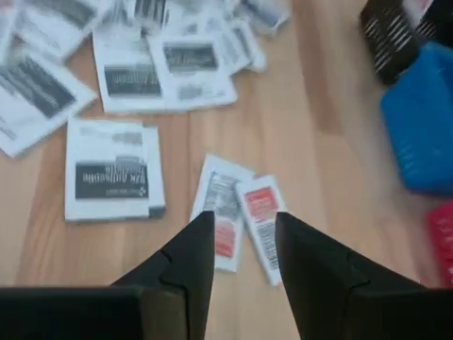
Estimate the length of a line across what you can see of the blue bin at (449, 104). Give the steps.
Physical span ≈ 12.0 cm
Edge pixels: (449, 49), (449, 195)
Span in pixels = 195 − 49 = 146 px
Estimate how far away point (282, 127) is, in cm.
22.6
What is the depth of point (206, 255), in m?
0.08
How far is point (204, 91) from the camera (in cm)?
20.7
